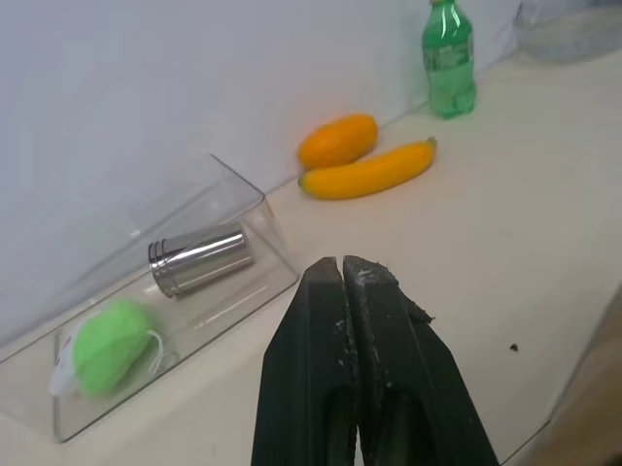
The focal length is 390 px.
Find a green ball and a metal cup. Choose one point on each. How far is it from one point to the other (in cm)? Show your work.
Green ball: at (110, 344), depth ~ 30.9 cm
Metal cup: at (199, 259), depth ~ 37.1 cm
Gap in the image plane ~ 8.5 cm
Depth gap = 37.1 - 30.9 = 6.2 cm
Distance = sqrt(gap in the image plane**2 + depth gap**2) = sqrt(8.5**2 + 6.2**2) = 10.5 cm
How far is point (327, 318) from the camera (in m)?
0.068
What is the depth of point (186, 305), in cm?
37.4
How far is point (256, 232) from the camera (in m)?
0.441
